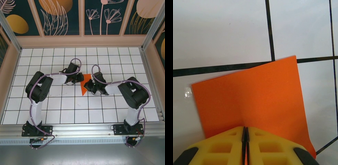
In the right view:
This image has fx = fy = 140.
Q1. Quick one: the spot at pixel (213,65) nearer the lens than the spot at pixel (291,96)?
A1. Yes.

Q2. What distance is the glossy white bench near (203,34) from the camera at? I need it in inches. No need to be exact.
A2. 3

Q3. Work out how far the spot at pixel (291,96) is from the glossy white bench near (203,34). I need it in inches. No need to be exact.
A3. 3

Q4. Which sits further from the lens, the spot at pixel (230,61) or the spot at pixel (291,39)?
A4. spot at pixel (291,39)

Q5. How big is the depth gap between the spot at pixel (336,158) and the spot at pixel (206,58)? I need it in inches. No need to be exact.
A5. 4

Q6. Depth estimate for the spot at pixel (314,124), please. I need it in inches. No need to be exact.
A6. 6

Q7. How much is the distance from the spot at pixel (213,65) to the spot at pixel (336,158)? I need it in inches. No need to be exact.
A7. 7

